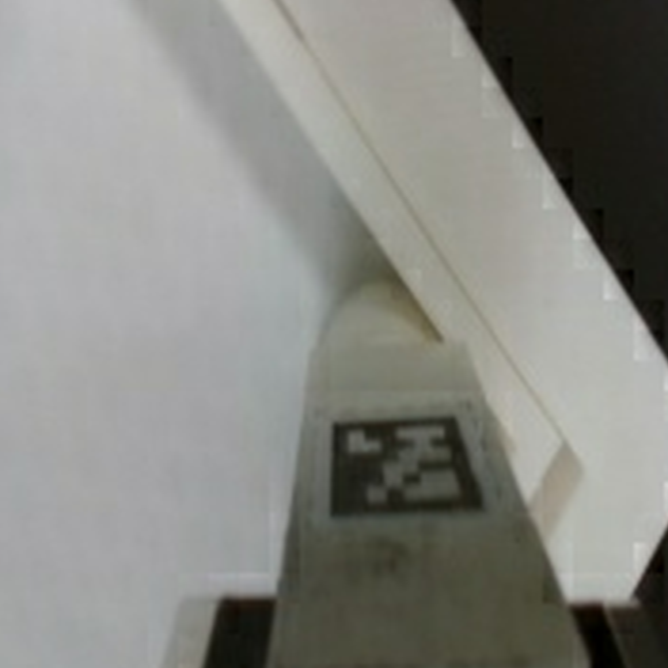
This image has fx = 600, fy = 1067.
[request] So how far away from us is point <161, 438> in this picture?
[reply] 0.148 metres
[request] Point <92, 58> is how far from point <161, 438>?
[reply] 0.051 metres
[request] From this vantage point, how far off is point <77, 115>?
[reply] 0.136 metres
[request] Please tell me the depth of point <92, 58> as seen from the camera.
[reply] 0.134 metres
